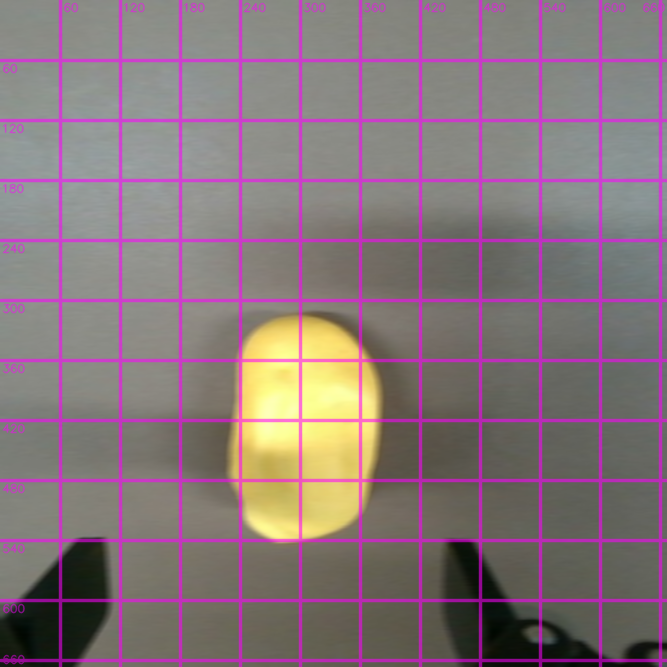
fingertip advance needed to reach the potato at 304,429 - 4.6cm
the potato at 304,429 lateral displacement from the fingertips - Right 0.7cm
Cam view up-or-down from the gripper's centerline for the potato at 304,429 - Up
